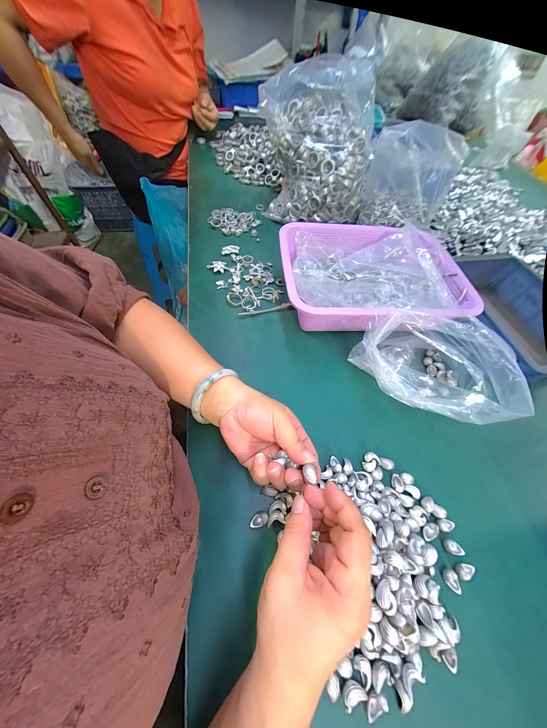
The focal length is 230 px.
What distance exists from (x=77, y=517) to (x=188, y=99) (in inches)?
39.95

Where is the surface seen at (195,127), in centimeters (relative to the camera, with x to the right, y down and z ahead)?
(-24.9, -75.3, 72.8)

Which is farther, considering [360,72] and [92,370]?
[360,72]

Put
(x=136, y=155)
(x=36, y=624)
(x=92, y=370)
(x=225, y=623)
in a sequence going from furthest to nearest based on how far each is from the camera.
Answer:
(x=136, y=155) → (x=225, y=623) → (x=92, y=370) → (x=36, y=624)

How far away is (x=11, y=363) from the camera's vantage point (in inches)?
5.27

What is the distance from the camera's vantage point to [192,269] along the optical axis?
1.444 feet

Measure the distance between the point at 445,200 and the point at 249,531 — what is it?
974 millimetres

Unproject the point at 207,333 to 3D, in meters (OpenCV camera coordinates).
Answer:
(-0.108, -0.049, 0.376)

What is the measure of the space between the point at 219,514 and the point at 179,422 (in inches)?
5.29

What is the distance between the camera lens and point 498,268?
0.456 meters

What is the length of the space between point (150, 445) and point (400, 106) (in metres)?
1.617

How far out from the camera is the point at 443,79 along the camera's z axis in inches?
34.33

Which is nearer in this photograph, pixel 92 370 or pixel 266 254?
pixel 92 370

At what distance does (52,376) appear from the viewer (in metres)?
0.146

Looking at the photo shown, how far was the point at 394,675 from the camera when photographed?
0.196 meters

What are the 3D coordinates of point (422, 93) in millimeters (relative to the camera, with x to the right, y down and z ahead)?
(590, -1074, 911)

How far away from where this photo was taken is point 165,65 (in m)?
0.596

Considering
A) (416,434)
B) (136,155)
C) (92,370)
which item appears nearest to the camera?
(92,370)

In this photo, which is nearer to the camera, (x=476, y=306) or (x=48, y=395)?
(x=48, y=395)

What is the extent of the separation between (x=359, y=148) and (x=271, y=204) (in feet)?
0.682

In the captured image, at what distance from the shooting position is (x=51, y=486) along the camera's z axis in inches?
5.00

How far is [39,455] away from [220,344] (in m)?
0.256

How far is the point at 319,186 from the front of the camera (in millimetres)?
461
